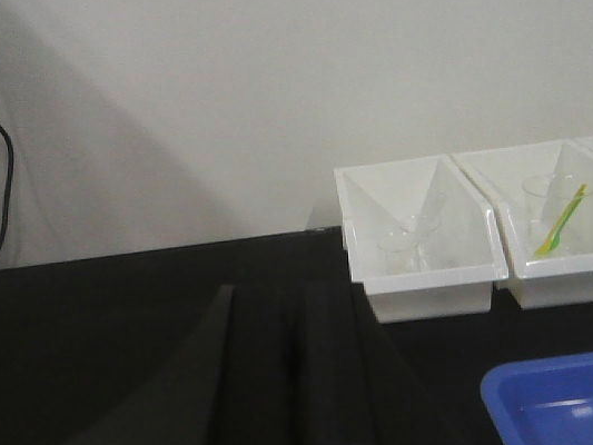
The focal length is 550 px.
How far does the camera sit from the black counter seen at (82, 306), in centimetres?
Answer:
74.1 centimetres.
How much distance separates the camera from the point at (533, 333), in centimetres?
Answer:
55.9 centimetres.
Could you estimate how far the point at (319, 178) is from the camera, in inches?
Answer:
32.4 inches.
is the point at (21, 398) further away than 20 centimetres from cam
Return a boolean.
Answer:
True
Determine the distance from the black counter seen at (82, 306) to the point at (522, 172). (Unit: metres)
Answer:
0.612 metres.
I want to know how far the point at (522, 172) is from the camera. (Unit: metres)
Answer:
0.741 metres.
